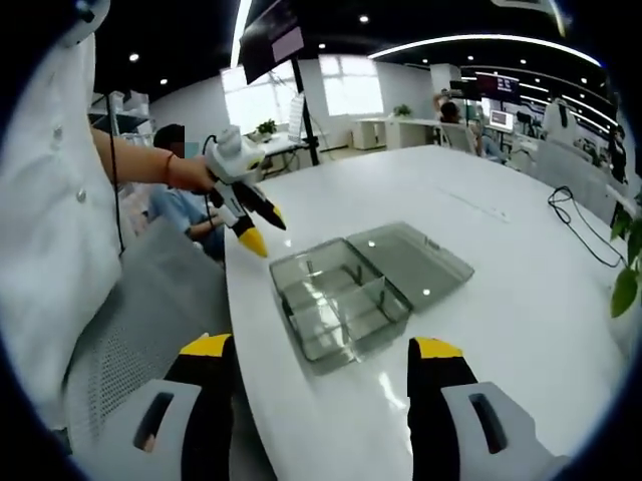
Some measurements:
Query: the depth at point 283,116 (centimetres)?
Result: ~417.4 cm
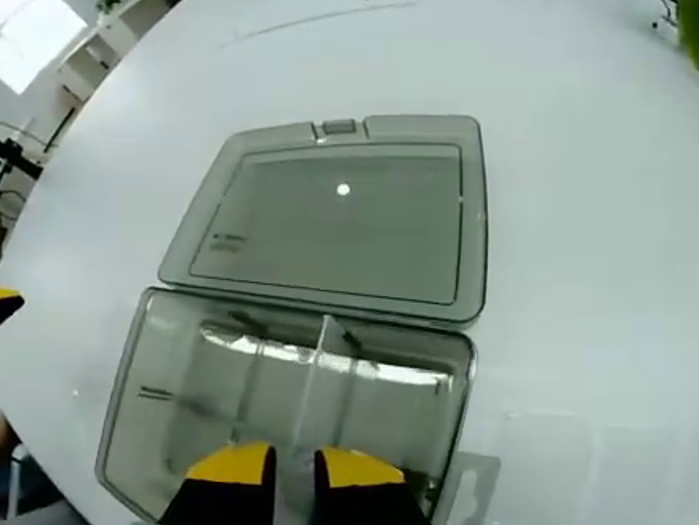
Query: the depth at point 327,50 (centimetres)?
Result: ~29.3 cm
